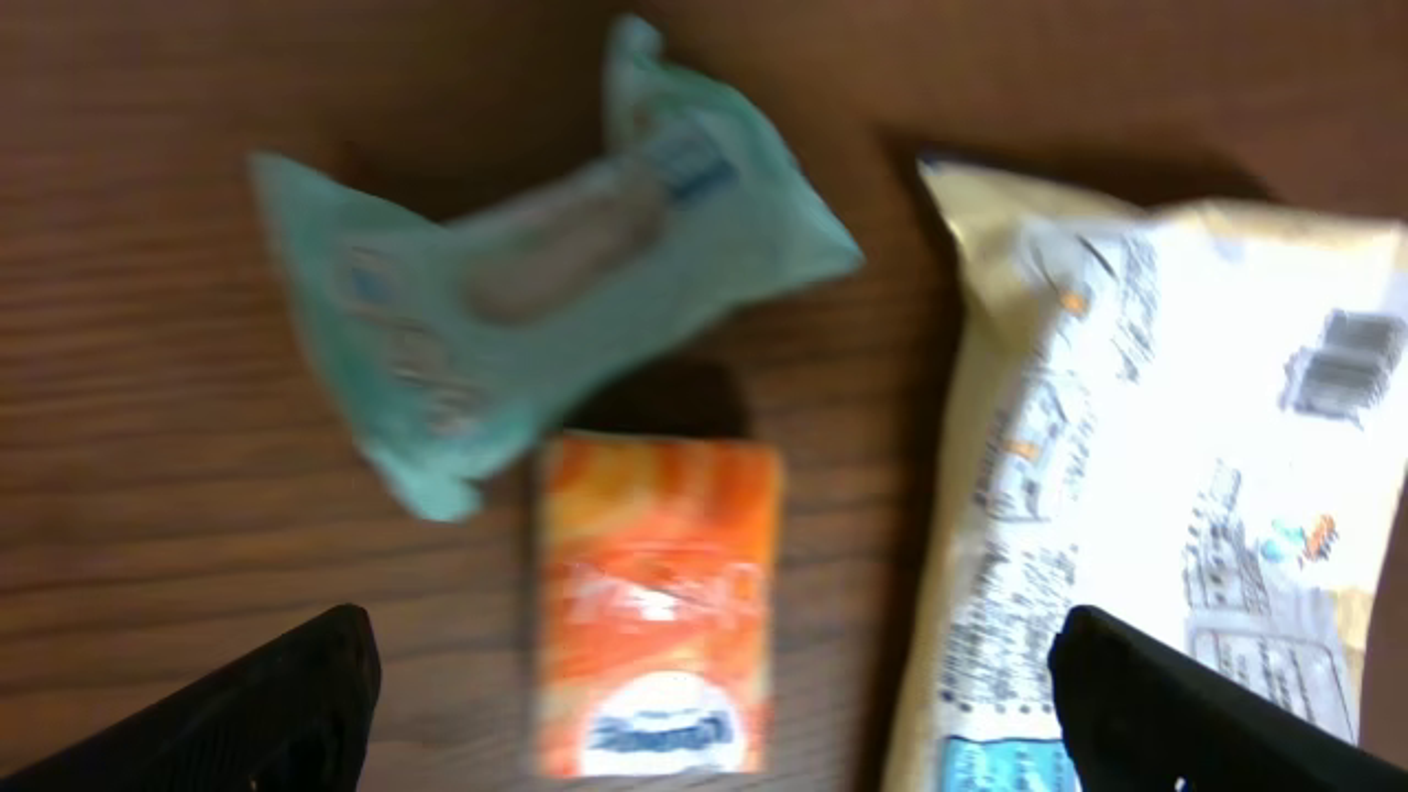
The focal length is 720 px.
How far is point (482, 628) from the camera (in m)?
0.173
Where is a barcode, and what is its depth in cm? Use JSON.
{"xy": [1343, 372], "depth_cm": 15.8}
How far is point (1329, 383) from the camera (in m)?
0.159
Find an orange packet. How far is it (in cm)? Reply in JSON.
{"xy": [656, 540], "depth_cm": 15.0}
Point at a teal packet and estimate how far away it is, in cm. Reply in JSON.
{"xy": [471, 317], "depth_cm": 13.8}
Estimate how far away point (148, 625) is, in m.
0.161
